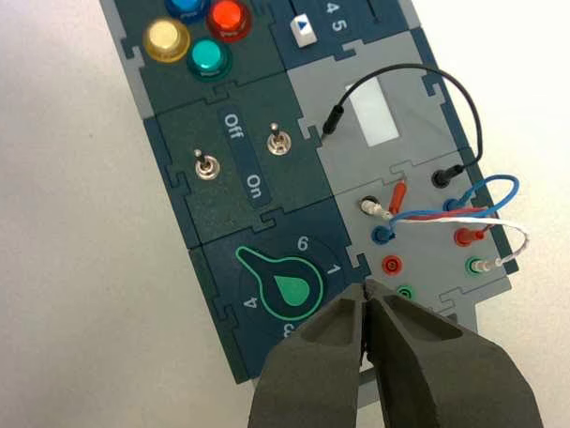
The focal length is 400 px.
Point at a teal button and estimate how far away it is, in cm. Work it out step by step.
Position in the image: (207, 53)
Endpoints: (190, 57), (227, 57)
Apparent size = 227 − 190 = 37 px
True size ≈ 2.5 cm
Depth = focal length × true size / apparent size = 400 × 2.5 / 37 = 27.0 cm
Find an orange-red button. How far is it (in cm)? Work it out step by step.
Position in the image: (229, 23)
Endpoints: (206, 21), (250, 21)
Apparent size = 250 − 206 = 44 px
True size ≈ 3.2 cm
Depth = focal length × true size / apparent size = 400 × 3.2 / 44 = 29.1 cm
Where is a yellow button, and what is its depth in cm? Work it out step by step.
Position in the image: (166, 39)
Endpoints: (143, 40), (189, 40)
Apparent size = 189 − 143 = 46 px
True size ≈ 3.1 cm
Depth = focal length × true size / apparent size = 400 × 3.1 / 46 = 27.0 cm
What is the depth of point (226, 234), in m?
0.28
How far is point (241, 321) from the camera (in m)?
0.28
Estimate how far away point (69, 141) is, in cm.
36.3
